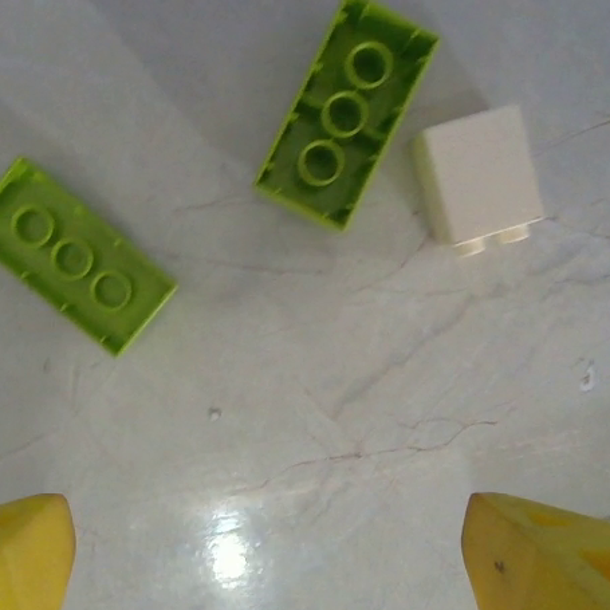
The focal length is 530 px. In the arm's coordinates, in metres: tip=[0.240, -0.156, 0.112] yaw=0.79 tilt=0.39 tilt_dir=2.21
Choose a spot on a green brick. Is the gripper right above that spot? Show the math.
Green brick: at (31, 221)
Going straight down, the gripper lands at: (248, 404)
Gap right in the image ~ -0.068 m
Gap up in the image ~ 0.063 m
Image right, in the arm's axes = (cos(yaw), sin(yaw)) = (cos(0.79), sin(0.79)) = (0.704, 0.710)
Image up, in the arm's axes = (-sin(yaw), cos(yaw)) = (-0.710, 0.704)
Move = gap right * image right + gap up * image up = -0.068 * (0.704, 0.710) + 0.063 * (-0.710, 0.704) = (-0.093, -0.004) m
Goal = tip + move = (0.240, -0.156) + (-0.093, -0.004) = (0.147, -0.160) m
Length of the move = sqrt((-0.093)**2 + (-0.004)**2) = 0.093 m
Lined up (within 0.02 m)? 0.093 >= 0.02, so no
